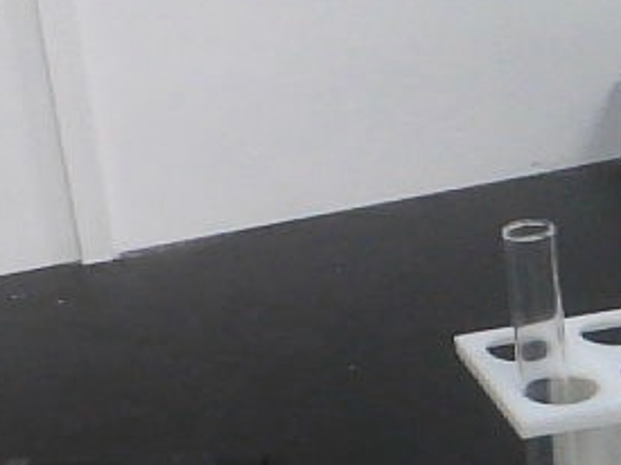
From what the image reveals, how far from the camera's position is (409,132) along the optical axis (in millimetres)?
893

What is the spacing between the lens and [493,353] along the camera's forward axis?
0.406m

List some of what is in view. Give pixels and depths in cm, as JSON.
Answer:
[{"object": "thin tube", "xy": [536, 292], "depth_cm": 35.7}]

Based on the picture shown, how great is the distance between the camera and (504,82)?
0.906 metres

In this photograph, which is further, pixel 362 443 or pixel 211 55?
pixel 211 55

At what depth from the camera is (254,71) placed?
841 millimetres

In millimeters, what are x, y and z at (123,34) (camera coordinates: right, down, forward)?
(-136, -144, 804)

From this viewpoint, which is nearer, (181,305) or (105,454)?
(105,454)

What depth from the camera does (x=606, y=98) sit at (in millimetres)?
936

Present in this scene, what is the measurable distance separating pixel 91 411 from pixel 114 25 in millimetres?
327

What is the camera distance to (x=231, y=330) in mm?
675

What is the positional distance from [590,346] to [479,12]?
1.730 ft

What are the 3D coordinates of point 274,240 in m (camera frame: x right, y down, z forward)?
(-0.027, 0.006, 0.837)

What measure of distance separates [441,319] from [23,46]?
35.5 cm

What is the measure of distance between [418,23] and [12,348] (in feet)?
1.315

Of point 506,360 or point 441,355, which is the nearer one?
point 506,360

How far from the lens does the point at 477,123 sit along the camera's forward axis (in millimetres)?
908

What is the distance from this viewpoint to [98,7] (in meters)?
0.793
